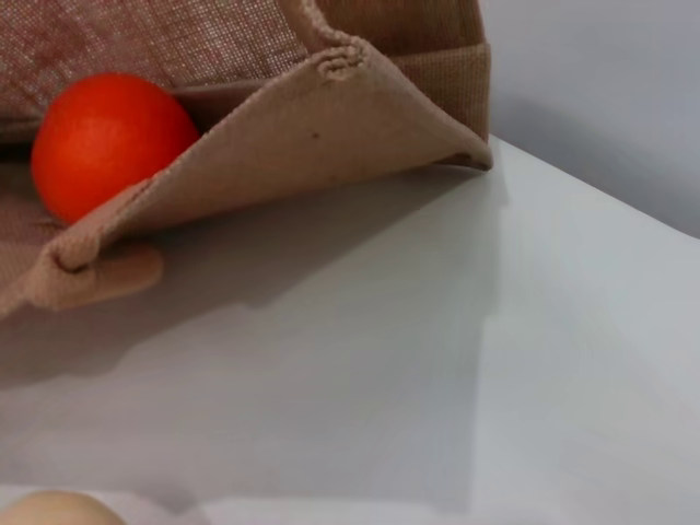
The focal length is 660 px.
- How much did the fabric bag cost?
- The photo can't tell us that.
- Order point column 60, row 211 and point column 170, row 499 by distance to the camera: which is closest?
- point column 170, row 499
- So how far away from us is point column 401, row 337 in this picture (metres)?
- approximately 0.281m
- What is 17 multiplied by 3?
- 17 multiplied by 3 is 51.
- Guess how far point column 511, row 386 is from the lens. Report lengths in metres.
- approximately 0.263m
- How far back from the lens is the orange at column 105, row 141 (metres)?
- approximately 0.292m
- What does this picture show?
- A round, bright red-orange fruit sits inside an open brown woven fabric bag on a white surface, with a fingertip holding the bag's edge.
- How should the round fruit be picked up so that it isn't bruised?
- Grip it gently around its sides and lift it without squeezing hard.
